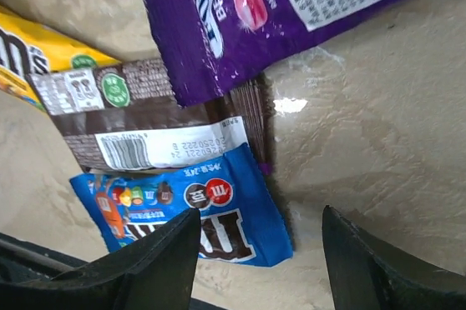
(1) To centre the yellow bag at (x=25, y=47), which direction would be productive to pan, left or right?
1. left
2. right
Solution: 1
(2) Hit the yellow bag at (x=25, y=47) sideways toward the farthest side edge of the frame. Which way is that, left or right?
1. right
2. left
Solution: 1
